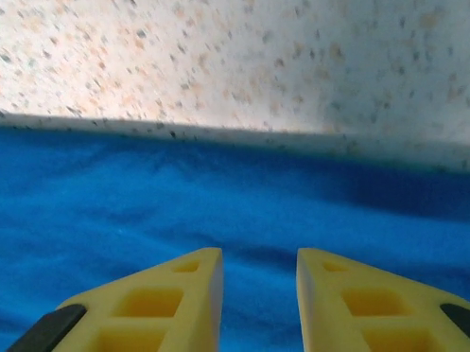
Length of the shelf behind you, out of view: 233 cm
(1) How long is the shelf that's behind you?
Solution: The shelf behind me is 233 cm long.
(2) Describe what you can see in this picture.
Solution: Two yellow gripper fingers point toward a smooth bright blue surface, with a pale speckled surface running along the top of the view.
(3) Along the line the hand is pointing, how far ahead of the fingertips does the point near (139, 201) lie (cm)? Tell me briefly.
Solution: Roughly 4.2 cm.
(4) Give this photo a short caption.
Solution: Yellow gripper over blue surface
